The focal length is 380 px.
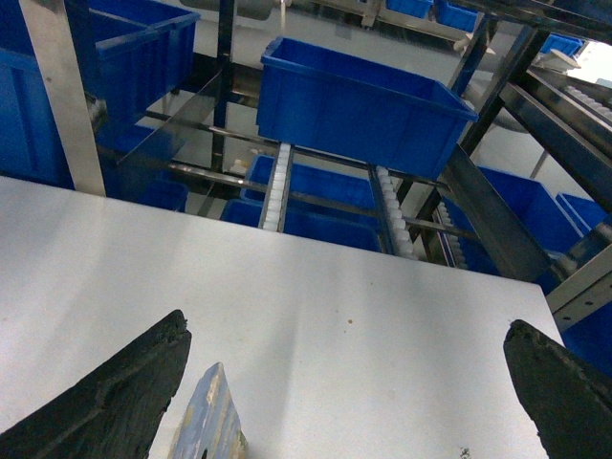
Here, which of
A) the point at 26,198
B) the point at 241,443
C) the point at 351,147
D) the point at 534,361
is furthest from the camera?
the point at 351,147

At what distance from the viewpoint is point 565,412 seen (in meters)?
0.079

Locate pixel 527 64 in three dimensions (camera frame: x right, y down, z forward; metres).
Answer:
(0.516, -0.417, 0.913)

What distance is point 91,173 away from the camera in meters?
0.435

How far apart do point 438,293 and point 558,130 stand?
20.72 inches

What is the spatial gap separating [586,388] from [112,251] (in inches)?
17.11

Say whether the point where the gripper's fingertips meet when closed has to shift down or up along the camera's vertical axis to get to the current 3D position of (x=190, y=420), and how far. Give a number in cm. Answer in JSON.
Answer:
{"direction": "down", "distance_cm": 7.0}

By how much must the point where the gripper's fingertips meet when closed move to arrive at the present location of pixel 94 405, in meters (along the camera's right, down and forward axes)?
(-0.047, 0.007, -0.035)

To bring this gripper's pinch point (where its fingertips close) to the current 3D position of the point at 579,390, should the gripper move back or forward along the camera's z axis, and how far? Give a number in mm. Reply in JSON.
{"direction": "back", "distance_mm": 26}

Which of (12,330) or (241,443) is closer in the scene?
(241,443)

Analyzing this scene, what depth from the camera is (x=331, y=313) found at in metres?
0.422

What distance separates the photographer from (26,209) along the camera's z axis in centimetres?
42.1

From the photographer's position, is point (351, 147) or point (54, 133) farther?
point (351, 147)

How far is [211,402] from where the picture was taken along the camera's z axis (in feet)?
0.639

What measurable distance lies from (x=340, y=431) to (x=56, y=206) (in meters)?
0.392

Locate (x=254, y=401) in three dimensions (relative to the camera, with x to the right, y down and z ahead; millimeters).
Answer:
(-52, 147, 342)

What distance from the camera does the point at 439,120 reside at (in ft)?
2.663

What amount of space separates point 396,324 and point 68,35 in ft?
1.379

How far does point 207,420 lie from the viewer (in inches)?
7.58

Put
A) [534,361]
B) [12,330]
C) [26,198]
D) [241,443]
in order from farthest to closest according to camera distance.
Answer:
[26,198] → [12,330] → [241,443] → [534,361]

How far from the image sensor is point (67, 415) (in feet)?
0.210

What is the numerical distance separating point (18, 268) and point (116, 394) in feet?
1.319

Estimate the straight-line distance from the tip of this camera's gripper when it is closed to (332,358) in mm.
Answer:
302

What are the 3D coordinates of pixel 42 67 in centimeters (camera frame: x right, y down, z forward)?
(-24.8, -15.6, 34.7)

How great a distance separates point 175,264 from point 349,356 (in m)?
0.212

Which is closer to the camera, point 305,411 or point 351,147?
point 305,411

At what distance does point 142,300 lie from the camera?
38.3cm
